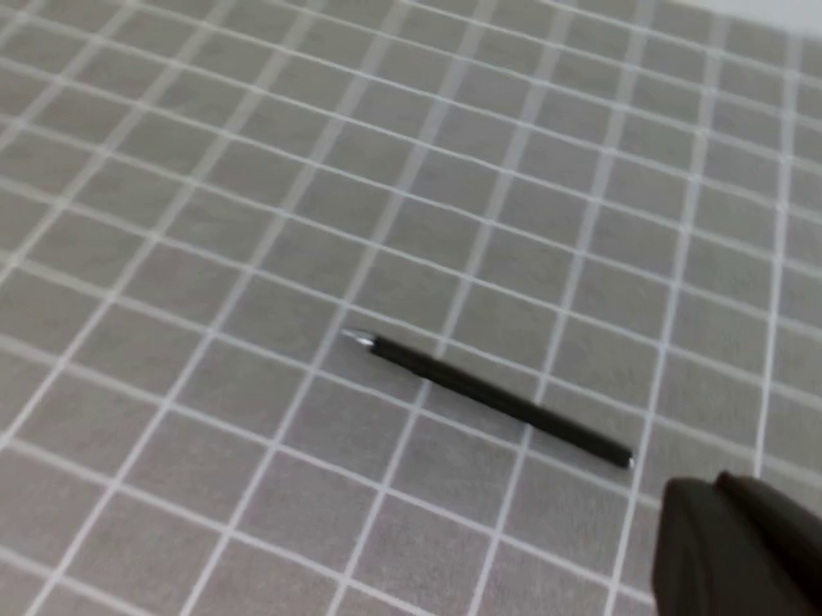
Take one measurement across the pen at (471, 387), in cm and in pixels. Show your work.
Real span ≈ 16.0 cm
Edges: (345, 330), (634, 461)
Span in pixels = √((634 - 345)² + (461 - 330)²) = 317 px
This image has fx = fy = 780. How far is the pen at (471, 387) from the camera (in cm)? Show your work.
Depth = focal length × real span / span in pixels = 780 × 16.0 / 317 = 39.4 cm
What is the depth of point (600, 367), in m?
0.422
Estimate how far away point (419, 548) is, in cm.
35.1
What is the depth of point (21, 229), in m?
0.414
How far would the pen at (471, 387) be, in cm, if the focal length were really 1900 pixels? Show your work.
Depth = focal length × real span / span in pixels = 1900 × 16.0 / 317 = 95.9 cm
